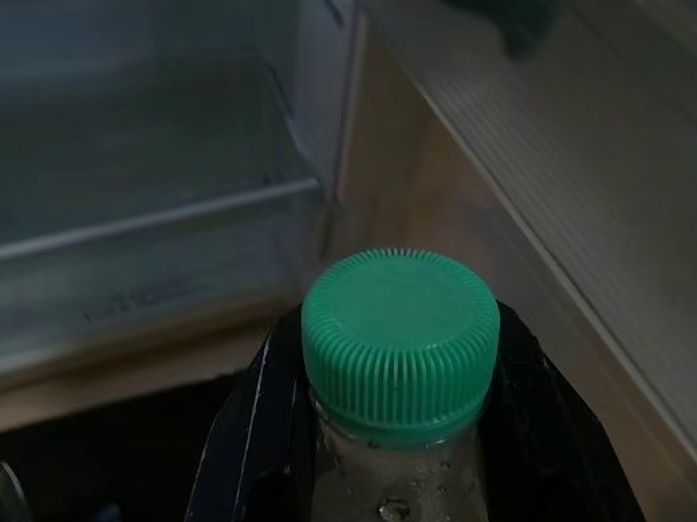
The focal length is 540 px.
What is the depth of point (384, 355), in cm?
6.6
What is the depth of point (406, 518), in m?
0.085
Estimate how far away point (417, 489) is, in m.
0.080
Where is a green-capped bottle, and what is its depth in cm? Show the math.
Position in the image: (398, 321)
Opposite edges: (315, 399), (484, 399)
Size in the image = 484 - 315 = 169 px
Actual size: about 2.3 cm
Depth = focal length * actual size / size in the image = 540 * 2.3 / 169 = 7.3 cm
